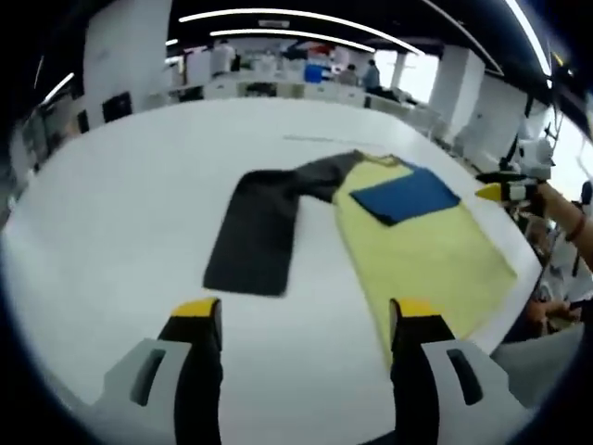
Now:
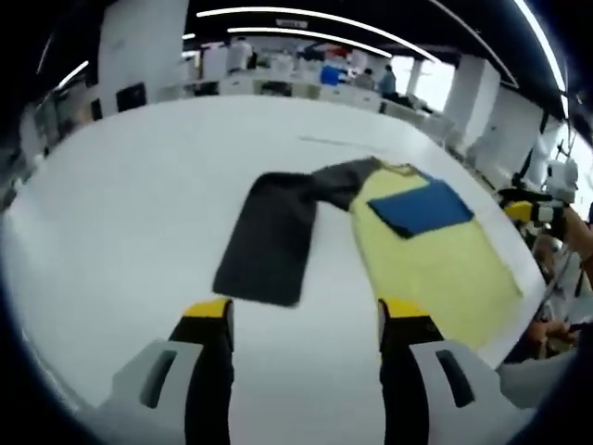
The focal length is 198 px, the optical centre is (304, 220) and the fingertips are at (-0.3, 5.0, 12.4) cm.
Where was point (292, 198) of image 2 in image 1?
[276, 195]
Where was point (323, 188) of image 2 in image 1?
[306, 183]
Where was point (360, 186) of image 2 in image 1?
[343, 179]
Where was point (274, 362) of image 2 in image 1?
[264, 352]
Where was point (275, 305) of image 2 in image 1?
[263, 296]
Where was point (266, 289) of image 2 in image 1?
[253, 281]
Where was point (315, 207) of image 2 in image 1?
[298, 201]
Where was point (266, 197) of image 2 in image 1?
[250, 195]
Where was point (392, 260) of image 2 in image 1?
[377, 249]
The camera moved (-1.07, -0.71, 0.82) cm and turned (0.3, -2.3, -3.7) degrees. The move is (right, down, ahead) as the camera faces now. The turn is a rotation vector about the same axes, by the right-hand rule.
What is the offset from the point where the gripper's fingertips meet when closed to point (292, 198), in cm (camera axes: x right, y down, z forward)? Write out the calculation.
Same point in image 1: (276, 195)
Lens distortion: small
Without the rotation = (276, 195) rotated by (-0.3, 2.3, 3.7) degrees = (286, 195)
Disparity in x = 286 - 292 = -6 px, too small to triangulate
Estimated depth ≈ 26.8 cm
Right of the camera = (x - centre x) * depth / focal length = (292 - 304) * 26.8 / 198 = -1.6 cm
Down from the camera = (y - centre y) * depth / focal length = (198 - 220) * 26.8 / 198 = -3.0 cm
From the fingertips = (right, down, depth) - fingertips = (-1.6, -3.0, 26.8) - (-0.3, 5.0, 12.4) = (-1.3, -8.0, 14.4) cm
Between the fingers? no
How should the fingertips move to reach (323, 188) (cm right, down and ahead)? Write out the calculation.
Same point in image 1: (306, 183)
Lens distortion: small
Without the rotation = (306, 183) rotated by (-0.3, 2.3, 3.7) degrees = (316, 184)
Disparity in x = 316 - 323 = -7 px, too small to triangulate
Estimated depth ≈ 30.3 cm
Right of the camera ≈ 3.1 cm
Down from the camera ≈ -4.9 cm
From the fingertips = (right, down, depth) - fingertips = (3.1, -4.9, 30.3) - (-0.3, 5.0, 12.4) = (3.4, -9.9, 17.9) cm
Between the fingers? no
